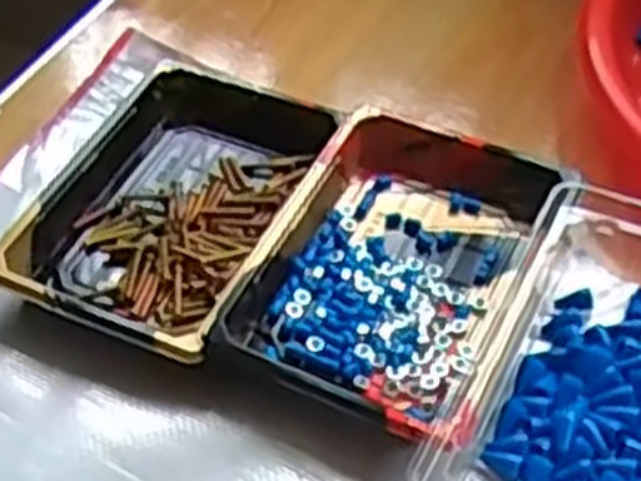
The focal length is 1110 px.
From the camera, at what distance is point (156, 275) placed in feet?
1.60

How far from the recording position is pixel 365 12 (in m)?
0.65

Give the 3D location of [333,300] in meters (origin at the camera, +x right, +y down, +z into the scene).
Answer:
(0.005, 0.026, 0.475)

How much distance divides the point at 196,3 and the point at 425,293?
255 millimetres

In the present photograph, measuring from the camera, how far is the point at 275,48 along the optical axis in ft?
2.04

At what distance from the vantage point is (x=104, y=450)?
0.43m

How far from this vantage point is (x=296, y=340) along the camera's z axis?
0.46 meters

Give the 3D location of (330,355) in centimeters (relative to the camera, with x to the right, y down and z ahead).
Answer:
(0.3, 4.8, 45.8)

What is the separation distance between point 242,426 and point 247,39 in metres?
0.26

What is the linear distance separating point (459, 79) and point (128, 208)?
0.20m

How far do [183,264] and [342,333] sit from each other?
0.258 feet

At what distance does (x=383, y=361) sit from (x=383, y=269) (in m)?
0.05

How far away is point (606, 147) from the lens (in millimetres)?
548

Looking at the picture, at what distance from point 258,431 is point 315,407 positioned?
0.03 meters

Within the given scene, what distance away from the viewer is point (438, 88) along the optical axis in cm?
60.0

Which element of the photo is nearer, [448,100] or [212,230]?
[212,230]

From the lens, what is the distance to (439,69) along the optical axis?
613 mm

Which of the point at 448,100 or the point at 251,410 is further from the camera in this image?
the point at 448,100

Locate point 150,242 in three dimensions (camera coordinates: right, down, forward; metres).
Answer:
(-0.078, 0.001, 0.500)

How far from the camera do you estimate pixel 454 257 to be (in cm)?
50.0

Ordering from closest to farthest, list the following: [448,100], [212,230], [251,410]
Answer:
[251,410], [212,230], [448,100]

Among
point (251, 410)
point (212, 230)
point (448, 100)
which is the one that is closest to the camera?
point (251, 410)
